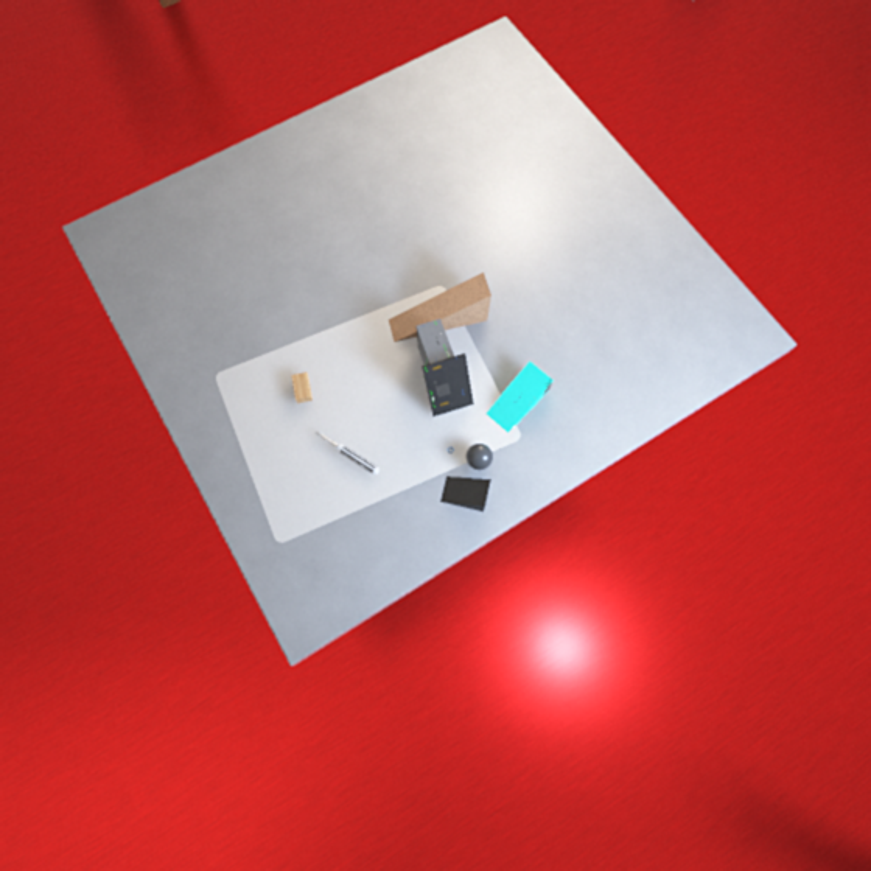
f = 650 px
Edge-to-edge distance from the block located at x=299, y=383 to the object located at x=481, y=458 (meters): 0.268 meters
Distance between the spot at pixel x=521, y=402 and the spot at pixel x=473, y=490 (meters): 0.169 meters
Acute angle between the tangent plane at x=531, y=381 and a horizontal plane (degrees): 23°
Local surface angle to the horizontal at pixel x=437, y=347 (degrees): 0°
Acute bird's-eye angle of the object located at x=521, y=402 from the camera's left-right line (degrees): 47°
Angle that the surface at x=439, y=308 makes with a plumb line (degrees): 63°
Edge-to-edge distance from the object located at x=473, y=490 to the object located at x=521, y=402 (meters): 0.093 meters
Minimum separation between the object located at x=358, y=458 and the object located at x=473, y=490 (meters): 0.105 meters
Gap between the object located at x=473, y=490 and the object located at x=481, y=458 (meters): 0.016 meters
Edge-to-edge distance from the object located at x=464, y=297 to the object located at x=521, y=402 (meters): 0.114 meters
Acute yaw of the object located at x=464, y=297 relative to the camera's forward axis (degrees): 76°
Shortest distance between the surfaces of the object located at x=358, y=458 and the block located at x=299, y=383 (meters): 0.056 meters
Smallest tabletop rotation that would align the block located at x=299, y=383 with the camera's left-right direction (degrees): 77°
